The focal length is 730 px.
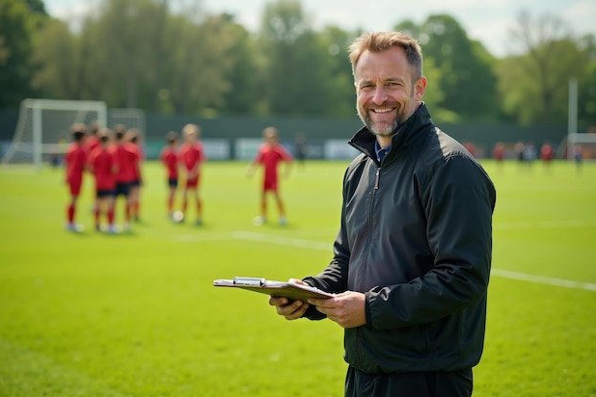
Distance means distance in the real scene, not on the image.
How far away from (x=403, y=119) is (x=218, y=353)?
15.3 ft

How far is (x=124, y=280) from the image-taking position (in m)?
11.0

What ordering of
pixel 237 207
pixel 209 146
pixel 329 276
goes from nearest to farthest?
pixel 329 276 → pixel 237 207 → pixel 209 146

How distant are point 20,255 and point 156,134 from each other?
45.7 meters

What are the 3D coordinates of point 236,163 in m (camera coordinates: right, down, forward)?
(-4.94, -2.84, 58.51)

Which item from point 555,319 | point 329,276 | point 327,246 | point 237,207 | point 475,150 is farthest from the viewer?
point 475,150

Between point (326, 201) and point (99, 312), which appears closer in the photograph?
point (99, 312)

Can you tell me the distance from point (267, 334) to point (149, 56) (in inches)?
2833

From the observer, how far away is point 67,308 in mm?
9183

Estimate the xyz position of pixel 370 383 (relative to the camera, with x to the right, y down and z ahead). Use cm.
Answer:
(32, 82, 321)

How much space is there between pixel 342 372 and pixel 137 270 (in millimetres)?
6017

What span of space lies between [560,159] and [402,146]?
7665 cm

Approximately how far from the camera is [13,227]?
18197 mm

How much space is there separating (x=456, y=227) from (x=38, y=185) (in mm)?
32650

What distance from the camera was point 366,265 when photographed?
10.6 ft

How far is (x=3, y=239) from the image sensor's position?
16.0 meters

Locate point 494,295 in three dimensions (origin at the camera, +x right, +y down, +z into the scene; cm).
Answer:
(265, 131, 978)

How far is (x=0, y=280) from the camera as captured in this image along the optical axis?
36.5ft

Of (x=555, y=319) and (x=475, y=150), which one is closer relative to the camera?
(x=555, y=319)

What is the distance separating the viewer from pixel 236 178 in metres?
38.4

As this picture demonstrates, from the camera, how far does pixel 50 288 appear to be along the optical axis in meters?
10.5

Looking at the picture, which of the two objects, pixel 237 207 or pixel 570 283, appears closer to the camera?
pixel 570 283

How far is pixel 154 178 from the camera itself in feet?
126
